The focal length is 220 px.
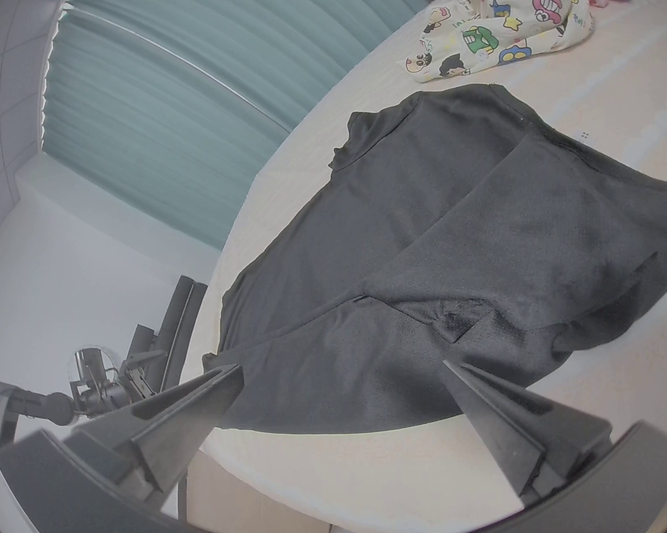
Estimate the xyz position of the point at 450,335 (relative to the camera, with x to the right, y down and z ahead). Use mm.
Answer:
(61, 37, 102)

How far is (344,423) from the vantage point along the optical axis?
0.124 meters

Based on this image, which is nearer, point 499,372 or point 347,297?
point 499,372

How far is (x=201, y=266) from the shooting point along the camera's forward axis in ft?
7.226

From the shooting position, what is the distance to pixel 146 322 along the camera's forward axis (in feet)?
5.291

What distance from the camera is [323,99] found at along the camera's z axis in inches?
37.38

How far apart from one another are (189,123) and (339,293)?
6.460ft

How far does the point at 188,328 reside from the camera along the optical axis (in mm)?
1744

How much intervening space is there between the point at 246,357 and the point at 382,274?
217 millimetres

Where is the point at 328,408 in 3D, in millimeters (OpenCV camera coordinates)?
(-4, 102, 139)

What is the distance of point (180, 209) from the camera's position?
1932 mm

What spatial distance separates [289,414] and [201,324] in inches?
24.26

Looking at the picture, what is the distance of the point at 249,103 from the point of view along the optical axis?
48.98 inches

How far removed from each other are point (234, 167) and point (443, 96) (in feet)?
6.177

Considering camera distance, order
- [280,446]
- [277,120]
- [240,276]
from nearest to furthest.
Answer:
[280,446] → [240,276] → [277,120]

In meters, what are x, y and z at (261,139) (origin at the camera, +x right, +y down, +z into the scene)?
(-0.567, -0.984, 1.482)

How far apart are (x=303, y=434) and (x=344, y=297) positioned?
0.118m

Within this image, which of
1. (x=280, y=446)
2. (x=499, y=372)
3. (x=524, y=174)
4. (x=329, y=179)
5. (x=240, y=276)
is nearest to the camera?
(x=499, y=372)

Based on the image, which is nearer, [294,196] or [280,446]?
[280,446]

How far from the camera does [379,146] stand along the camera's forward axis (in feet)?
0.871

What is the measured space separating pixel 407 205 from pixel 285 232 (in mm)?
245

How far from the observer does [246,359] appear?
260 millimetres

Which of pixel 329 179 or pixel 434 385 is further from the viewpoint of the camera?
pixel 329 179
